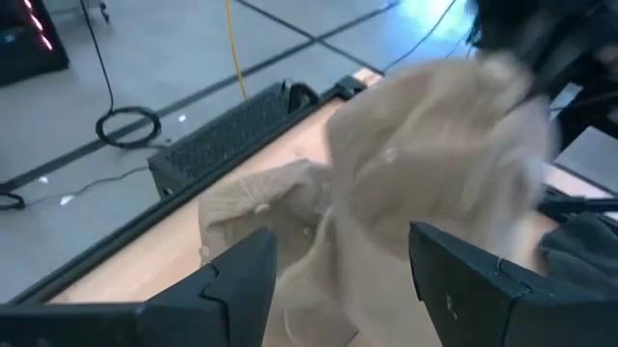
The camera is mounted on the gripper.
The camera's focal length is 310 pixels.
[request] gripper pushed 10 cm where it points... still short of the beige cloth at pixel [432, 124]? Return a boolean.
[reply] false
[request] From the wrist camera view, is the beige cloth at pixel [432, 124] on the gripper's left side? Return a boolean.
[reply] false
